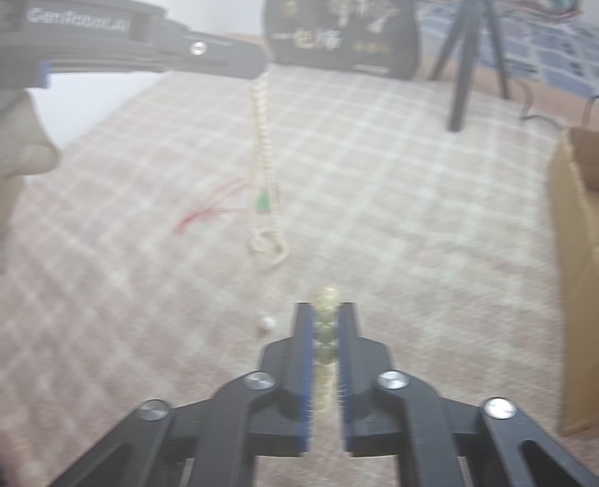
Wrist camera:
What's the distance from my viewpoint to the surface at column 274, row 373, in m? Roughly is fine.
0.08 metres
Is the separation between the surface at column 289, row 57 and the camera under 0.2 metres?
Nope
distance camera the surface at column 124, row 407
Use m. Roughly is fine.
0.20 metres
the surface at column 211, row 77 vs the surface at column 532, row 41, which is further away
The surface at column 532, row 41
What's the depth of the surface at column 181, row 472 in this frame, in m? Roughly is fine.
0.06 metres
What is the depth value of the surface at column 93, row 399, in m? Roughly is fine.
0.20 metres
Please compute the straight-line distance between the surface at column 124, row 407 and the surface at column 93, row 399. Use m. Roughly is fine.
0.03 metres
